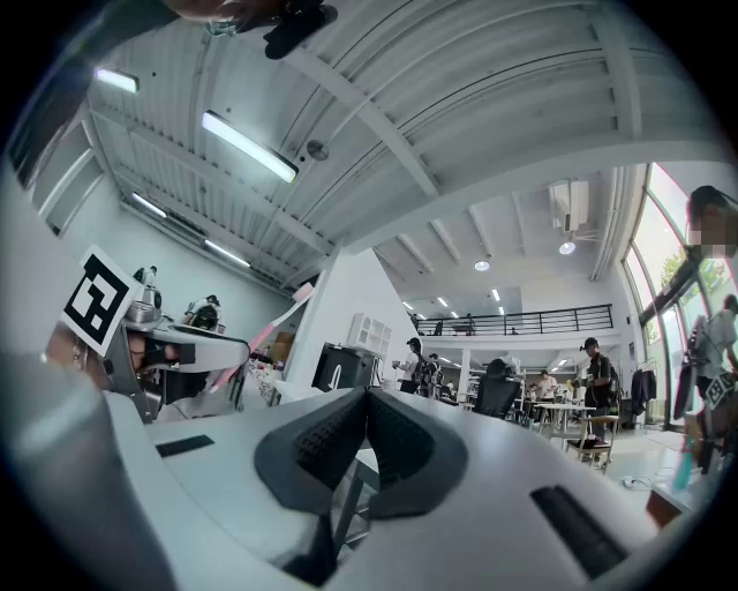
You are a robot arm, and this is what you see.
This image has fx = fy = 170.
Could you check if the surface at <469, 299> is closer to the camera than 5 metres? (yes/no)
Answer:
no
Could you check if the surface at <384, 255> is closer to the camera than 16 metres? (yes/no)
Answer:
yes
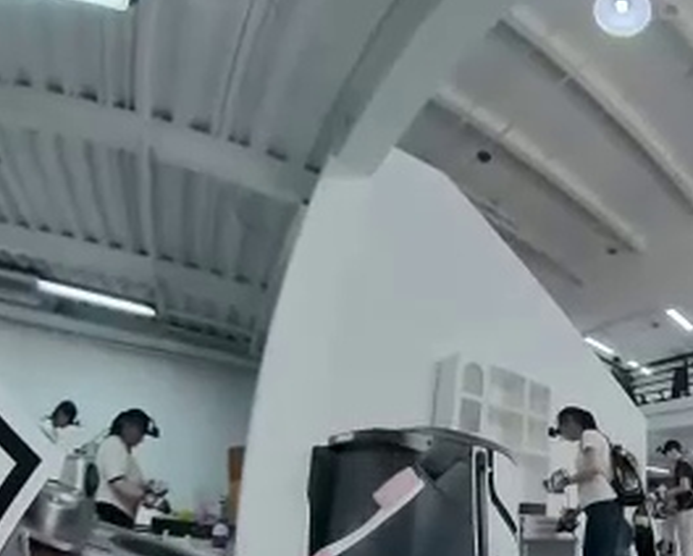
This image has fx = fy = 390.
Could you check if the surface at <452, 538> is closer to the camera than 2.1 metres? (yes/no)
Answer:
yes
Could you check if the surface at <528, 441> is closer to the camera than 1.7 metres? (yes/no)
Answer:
no
